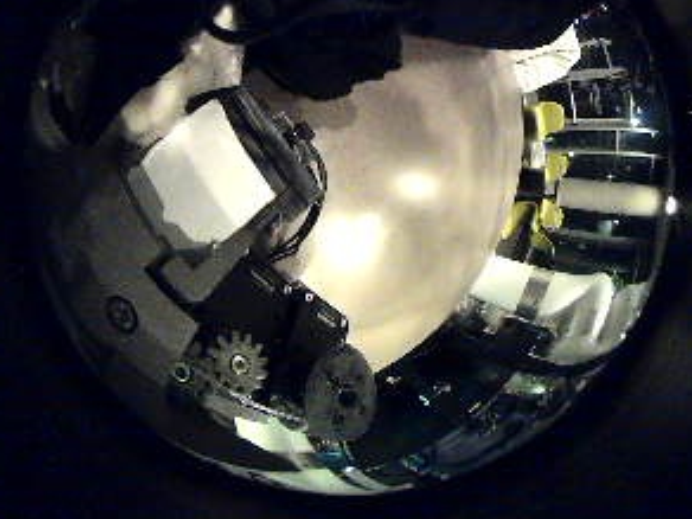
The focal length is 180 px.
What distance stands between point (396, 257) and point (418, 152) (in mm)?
76

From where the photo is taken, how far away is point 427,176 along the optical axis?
0.375ft

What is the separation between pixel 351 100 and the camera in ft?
0.231

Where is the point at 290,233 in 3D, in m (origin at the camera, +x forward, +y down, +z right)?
(0.093, -0.012, -0.029)

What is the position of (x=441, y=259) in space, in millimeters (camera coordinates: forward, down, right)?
(161, 6, 87)

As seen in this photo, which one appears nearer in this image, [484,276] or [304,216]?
[304,216]

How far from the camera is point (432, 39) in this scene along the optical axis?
0.060 m

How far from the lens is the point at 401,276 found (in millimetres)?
144

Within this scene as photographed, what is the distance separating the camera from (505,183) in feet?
0.599

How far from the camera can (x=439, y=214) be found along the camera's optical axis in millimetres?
136

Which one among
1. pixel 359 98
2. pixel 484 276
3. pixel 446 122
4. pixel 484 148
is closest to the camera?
pixel 359 98

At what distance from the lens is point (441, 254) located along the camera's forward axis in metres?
0.158

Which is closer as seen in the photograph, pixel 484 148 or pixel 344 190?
pixel 344 190

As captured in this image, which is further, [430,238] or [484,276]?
[484,276]

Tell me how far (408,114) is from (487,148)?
12.6 cm

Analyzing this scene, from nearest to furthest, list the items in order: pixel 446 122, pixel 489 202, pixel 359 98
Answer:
1. pixel 359 98
2. pixel 446 122
3. pixel 489 202

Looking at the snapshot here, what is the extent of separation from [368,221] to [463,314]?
39.9cm

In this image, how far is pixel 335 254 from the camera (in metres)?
0.110

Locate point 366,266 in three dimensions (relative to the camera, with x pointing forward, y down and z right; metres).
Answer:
(0.124, 0.005, 0.013)

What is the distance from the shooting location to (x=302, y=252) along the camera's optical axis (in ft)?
0.333

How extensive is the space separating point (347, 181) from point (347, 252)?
0.043 meters

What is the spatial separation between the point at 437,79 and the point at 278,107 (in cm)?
13.0

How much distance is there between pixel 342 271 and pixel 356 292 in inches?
0.88
